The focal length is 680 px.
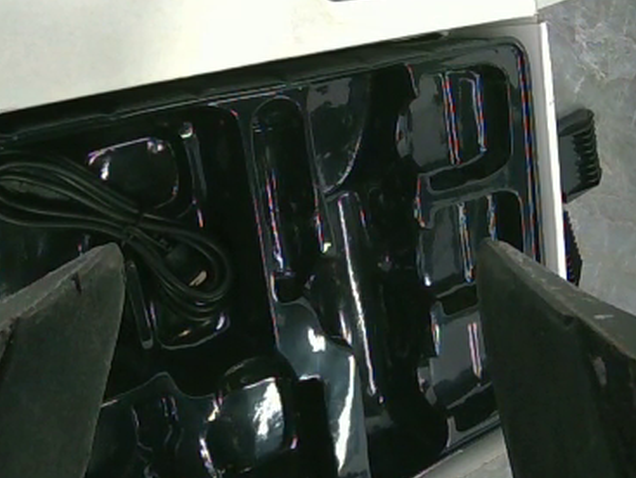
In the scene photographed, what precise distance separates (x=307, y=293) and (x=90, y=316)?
16.1cm

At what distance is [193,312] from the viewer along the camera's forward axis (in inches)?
10.58

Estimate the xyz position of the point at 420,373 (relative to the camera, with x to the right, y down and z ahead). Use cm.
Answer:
(4.9, 6.4, 33.6)

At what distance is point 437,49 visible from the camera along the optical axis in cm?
28.6

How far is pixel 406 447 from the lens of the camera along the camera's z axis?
33.7cm

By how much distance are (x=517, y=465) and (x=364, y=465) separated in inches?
7.93

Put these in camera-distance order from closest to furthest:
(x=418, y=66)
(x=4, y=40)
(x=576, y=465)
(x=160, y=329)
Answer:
(x=576, y=465)
(x=4, y=40)
(x=160, y=329)
(x=418, y=66)

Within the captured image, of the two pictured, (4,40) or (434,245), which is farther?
(434,245)

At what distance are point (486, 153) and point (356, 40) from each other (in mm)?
98

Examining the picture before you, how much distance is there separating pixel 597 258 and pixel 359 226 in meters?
0.23

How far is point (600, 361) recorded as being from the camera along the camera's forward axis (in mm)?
90

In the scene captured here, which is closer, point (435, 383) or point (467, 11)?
point (467, 11)

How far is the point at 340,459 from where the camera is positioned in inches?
12.24

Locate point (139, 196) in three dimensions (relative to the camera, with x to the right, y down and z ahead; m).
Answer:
(-0.069, -0.017, 0.260)

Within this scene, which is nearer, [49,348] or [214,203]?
[49,348]

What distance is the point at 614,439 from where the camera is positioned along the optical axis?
0.09 meters

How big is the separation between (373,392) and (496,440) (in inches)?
2.79

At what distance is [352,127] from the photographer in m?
0.29

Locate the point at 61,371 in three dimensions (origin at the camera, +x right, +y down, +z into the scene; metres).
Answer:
(-0.042, 0.021, 0.112)

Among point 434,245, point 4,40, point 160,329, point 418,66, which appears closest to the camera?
point 4,40

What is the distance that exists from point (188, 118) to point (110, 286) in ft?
0.45

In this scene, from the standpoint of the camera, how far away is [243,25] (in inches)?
9.04

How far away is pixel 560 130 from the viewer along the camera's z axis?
407 millimetres
